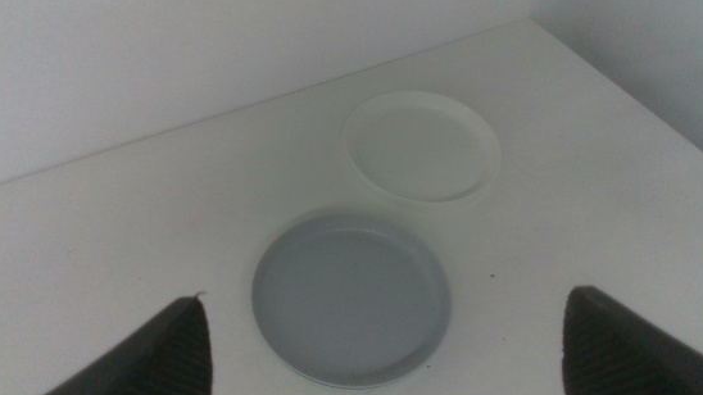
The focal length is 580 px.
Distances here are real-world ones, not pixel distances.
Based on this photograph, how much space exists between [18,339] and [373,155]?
15.32 inches

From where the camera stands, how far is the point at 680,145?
718 millimetres

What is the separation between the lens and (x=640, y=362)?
0.285ft

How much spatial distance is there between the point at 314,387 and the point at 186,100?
35.7 centimetres

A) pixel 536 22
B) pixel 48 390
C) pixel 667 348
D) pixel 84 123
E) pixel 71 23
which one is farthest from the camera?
pixel 536 22

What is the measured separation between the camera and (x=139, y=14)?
0.57 meters

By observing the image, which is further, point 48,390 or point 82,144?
point 82,144

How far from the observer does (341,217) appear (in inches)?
23.77

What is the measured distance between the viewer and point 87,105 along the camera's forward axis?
61.0cm

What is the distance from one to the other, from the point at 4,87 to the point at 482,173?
49.2 cm

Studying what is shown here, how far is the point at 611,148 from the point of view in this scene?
0.71 metres

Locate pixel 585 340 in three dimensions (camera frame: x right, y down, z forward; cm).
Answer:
(4.3, 2.6, 10.6)

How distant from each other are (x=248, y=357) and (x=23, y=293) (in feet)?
0.71

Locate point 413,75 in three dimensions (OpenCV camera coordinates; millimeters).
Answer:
(84, -165, 774)

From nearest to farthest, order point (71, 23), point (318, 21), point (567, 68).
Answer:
point (71, 23) < point (318, 21) < point (567, 68)

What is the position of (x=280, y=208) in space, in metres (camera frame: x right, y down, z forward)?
(-0.076, 0.012, 0.621)

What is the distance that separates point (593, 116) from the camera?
29.31 inches

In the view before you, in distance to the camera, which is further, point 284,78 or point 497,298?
point 284,78

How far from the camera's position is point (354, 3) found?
69.6cm

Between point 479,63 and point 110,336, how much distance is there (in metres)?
0.57

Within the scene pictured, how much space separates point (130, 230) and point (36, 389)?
0.17 m

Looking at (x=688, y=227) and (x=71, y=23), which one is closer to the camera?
(x=71, y=23)

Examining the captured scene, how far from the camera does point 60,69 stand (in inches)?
22.35
